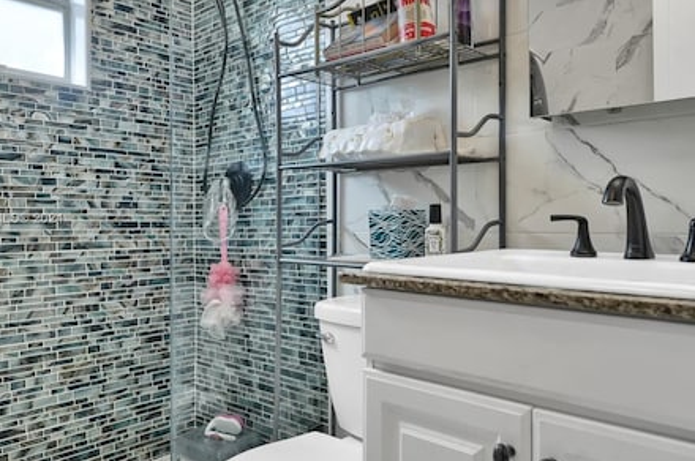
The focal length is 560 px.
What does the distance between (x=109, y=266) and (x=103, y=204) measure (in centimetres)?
24

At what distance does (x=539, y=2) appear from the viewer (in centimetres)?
136

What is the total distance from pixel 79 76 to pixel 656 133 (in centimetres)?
201

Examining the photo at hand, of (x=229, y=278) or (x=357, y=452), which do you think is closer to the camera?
(x=357, y=452)

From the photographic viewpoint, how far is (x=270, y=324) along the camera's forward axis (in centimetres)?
191

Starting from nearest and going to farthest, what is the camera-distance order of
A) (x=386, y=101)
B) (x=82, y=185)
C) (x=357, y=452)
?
(x=357, y=452) < (x=386, y=101) < (x=82, y=185)

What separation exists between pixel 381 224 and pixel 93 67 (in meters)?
1.41

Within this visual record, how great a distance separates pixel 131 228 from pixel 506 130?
158cm

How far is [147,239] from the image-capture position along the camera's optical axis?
2385mm

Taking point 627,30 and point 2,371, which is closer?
point 627,30

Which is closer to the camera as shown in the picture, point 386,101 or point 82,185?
point 386,101

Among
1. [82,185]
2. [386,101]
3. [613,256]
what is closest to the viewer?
[613,256]

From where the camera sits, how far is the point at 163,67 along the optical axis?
2.42 metres

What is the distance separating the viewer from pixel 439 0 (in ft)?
5.25

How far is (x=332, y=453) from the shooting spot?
58.6 inches

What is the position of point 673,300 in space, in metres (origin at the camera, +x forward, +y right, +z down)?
(0.69, 0.40, 0.09)

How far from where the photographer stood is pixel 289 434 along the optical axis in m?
1.87

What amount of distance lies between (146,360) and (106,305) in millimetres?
294

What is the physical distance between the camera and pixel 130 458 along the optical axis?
2.32 meters

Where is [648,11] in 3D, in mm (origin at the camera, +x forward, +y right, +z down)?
(1175, 643, -468)

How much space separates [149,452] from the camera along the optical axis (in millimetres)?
2364

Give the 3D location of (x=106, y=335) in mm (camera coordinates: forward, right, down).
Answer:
(2267, -948, 413)

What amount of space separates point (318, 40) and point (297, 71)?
116mm
